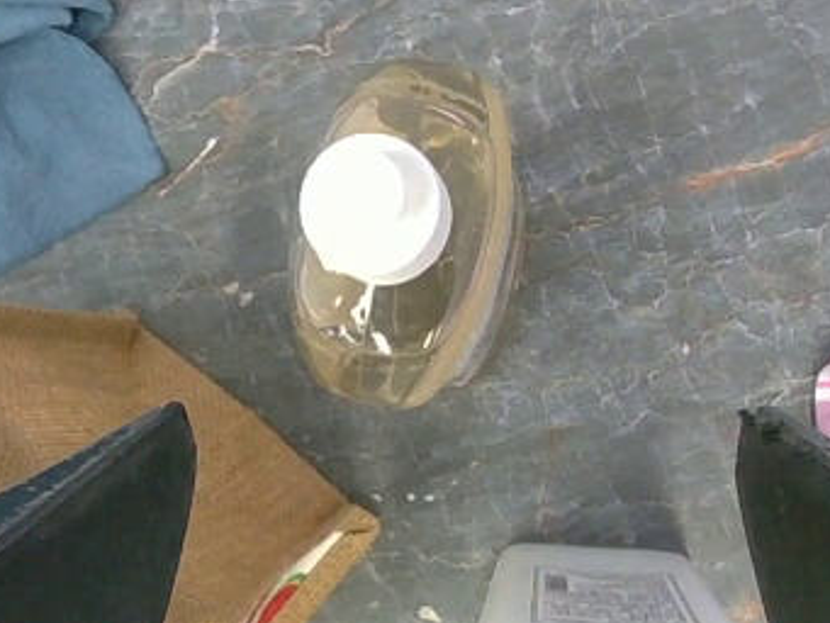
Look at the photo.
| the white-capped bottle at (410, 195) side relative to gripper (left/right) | left |
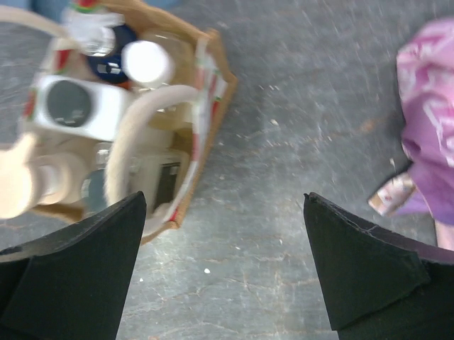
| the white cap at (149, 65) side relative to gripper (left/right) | left |
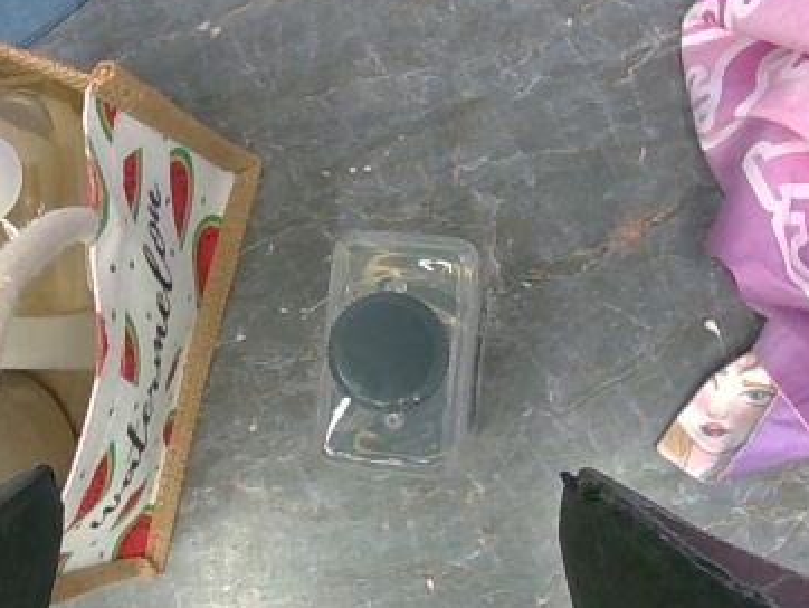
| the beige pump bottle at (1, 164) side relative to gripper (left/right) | left |
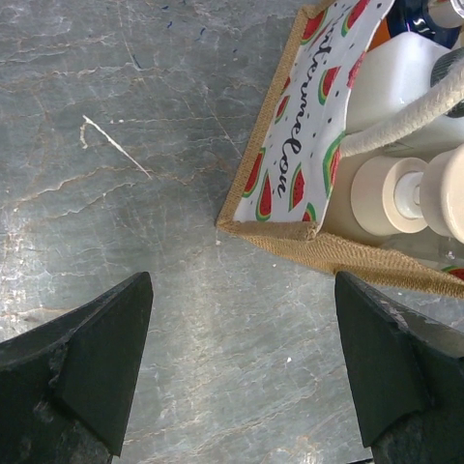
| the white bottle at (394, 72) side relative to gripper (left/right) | right |
